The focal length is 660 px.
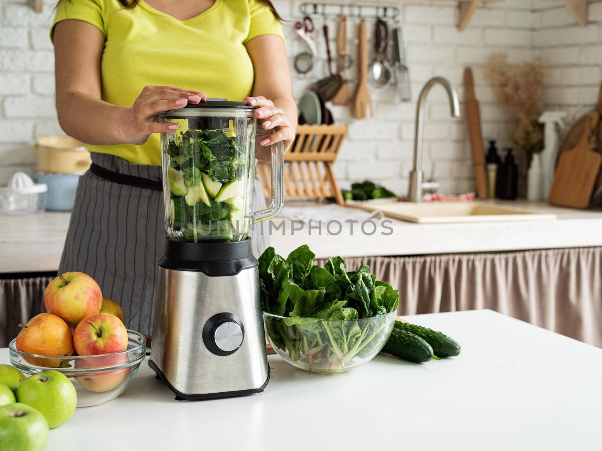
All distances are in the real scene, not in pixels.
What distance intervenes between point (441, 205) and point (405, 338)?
5.53ft

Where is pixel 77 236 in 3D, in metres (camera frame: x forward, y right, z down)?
(1.42, -0.48, 0.02)

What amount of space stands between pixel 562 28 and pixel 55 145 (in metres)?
2.10

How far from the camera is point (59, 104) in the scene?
1.22 m

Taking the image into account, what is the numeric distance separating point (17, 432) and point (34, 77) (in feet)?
6.54

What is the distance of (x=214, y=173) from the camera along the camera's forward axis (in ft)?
2.70

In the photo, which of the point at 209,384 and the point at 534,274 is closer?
the point at 209,384

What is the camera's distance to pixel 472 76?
2850 millimetres

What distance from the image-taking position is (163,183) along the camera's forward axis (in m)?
0.89

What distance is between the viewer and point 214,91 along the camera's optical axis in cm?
135

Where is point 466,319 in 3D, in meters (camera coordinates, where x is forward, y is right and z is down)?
(1.22, 0.31, 0.17)

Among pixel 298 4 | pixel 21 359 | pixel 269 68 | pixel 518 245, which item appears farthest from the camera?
pixel 298 4

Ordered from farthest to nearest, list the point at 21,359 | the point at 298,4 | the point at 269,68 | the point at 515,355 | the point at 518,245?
the point at 298,4, the point at 518,245, the point at 269,68, the point at 515,355, the point at 21,359

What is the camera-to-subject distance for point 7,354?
1.00 meters

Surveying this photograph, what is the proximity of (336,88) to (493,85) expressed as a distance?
2.45 ft

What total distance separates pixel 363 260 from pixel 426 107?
1.02 m

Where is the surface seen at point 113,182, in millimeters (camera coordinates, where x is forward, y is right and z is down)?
(1366, -390, -89)

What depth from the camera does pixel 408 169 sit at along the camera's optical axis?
2.82 m

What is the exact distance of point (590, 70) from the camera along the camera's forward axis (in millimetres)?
2672

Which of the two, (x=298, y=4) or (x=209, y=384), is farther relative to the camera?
(x=298, y=4)

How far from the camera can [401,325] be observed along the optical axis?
1033 mm

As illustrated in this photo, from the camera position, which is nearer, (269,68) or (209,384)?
(209,384)

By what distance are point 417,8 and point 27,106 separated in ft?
5.19
